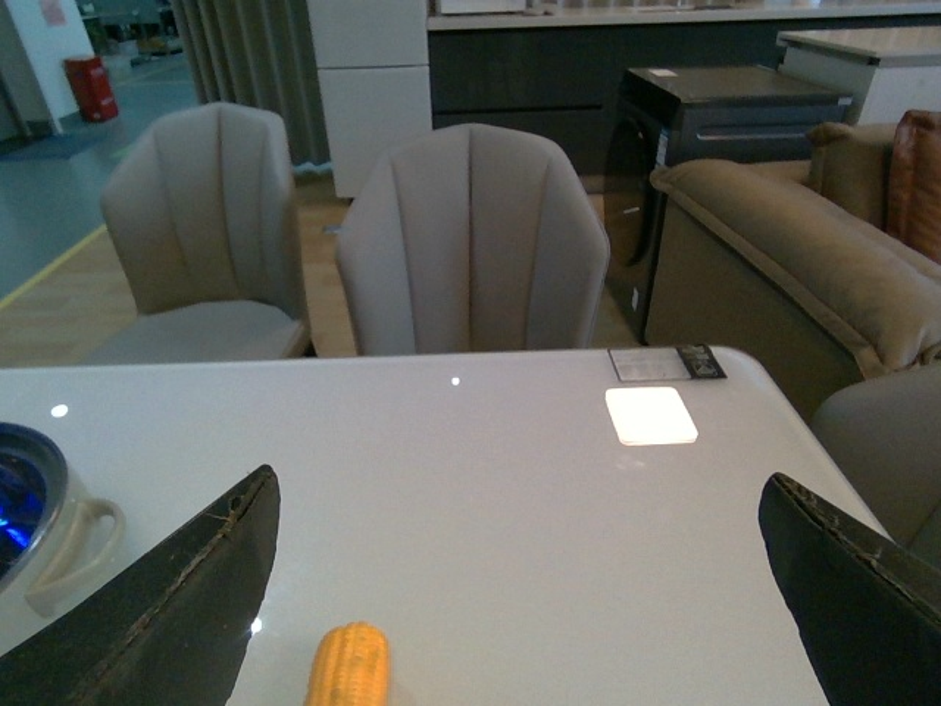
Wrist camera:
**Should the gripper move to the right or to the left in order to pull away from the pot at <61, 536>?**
right

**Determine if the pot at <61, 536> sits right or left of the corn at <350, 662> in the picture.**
left

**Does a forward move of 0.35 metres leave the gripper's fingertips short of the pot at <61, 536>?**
no

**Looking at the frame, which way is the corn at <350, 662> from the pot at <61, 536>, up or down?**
down

